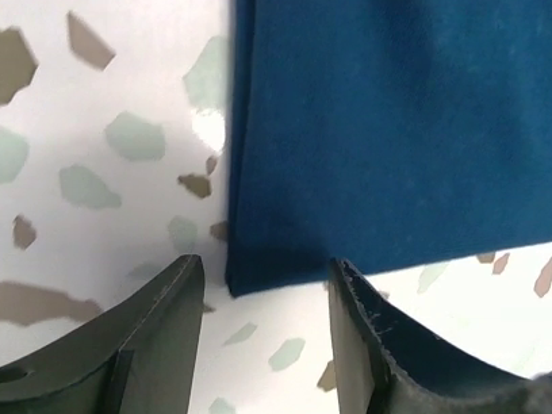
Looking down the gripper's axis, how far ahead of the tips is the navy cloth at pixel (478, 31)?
about 6.4 cm

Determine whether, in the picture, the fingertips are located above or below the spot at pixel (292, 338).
above

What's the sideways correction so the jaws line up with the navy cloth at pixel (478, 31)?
right 6.7 cm

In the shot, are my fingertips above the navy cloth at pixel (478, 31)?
no

